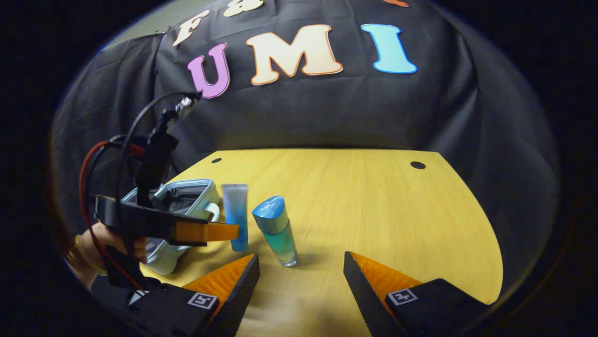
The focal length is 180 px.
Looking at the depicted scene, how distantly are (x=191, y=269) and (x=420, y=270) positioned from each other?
42.7 cm

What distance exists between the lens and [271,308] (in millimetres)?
173

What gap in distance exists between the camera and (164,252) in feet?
0.704

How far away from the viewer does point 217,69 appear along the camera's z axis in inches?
25.61

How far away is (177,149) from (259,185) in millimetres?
905

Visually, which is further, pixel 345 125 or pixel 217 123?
pixel 217 123

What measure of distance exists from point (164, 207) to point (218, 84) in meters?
0.662

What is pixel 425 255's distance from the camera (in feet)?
0.678

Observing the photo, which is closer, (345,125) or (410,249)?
(410,249)

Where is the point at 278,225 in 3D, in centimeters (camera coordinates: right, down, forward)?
(-2.4, 7.6, 19.4)

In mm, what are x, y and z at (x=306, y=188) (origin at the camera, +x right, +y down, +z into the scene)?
(20, 61, 466)

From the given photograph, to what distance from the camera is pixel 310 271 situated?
0.772 ft

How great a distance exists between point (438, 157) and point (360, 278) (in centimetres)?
67.0

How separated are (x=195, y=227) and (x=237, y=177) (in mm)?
407

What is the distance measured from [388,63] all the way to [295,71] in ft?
1.217

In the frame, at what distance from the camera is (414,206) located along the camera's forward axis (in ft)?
1.074

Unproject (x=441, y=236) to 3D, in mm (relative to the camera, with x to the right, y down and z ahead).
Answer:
(283, 144, 231)

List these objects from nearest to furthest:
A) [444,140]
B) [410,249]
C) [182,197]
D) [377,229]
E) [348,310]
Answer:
1. [348,310]
2. [410,249]
3. [377,229]
4. [182,197]
5. [444,140]

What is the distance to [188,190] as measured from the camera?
44.9 centimetres

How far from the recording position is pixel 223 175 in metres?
0.621

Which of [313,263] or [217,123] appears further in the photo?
[217,123]

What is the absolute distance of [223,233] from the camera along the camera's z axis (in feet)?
0.721

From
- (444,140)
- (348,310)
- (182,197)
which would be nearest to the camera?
(348,310)
